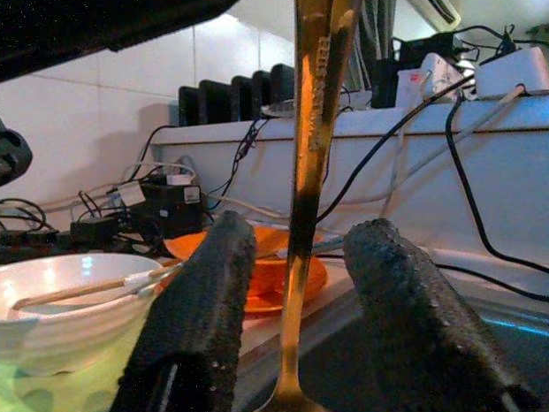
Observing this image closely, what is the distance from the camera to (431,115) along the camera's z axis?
0.457 m

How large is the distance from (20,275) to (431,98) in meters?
0.502

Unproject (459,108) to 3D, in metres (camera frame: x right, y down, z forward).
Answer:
(0.224, -0.118, 0.428)

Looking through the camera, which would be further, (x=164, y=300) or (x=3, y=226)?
(x=3, y=226)

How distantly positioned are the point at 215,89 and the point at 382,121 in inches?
18.47

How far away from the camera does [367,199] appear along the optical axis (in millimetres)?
504

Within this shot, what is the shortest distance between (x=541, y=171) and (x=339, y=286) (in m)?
0.258

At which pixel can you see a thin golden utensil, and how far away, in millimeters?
[314, 125], 77 millimeters

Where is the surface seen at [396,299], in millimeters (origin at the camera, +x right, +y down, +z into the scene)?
(25, 19, 73)

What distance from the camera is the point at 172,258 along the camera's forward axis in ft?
1.899

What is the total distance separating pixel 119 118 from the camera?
83.8cm

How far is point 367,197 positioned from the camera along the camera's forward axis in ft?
1.656

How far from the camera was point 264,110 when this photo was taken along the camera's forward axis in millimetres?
600

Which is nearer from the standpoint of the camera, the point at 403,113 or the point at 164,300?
the point at 164,300

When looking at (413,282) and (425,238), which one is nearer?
(413,282)

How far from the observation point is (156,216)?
715mm

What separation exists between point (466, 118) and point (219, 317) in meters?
0.450

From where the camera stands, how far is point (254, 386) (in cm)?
27.5
